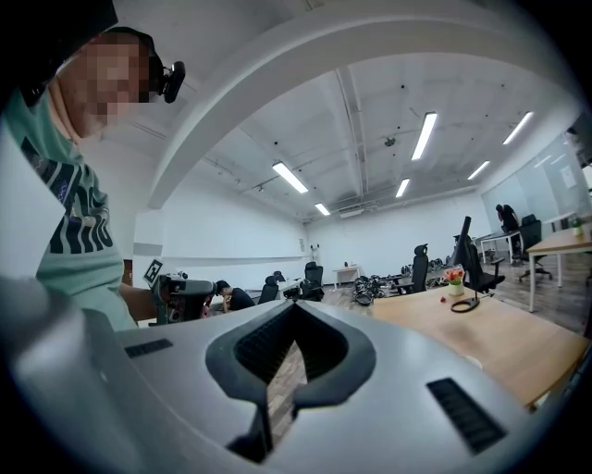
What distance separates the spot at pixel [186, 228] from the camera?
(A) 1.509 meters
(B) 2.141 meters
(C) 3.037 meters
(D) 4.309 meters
B
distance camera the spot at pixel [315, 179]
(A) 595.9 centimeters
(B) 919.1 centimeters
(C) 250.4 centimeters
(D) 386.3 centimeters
D
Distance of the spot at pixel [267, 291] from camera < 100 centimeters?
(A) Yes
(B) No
B
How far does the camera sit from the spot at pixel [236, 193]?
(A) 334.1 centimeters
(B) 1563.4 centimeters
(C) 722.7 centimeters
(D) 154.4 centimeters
A
